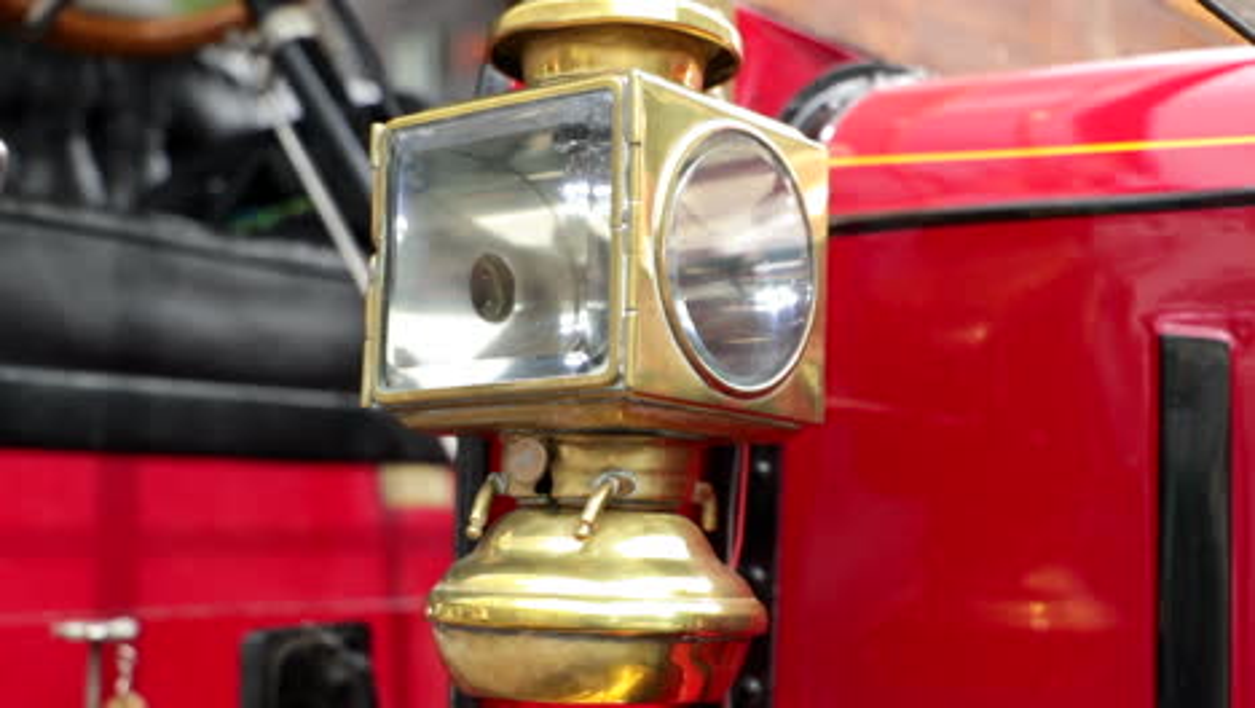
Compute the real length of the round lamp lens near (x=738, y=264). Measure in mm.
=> roughly 94 millimetres
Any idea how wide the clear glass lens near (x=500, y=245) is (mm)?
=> roughly 86 millimetres
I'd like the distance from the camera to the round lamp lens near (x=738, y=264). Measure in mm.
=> roughly 892 millimetres
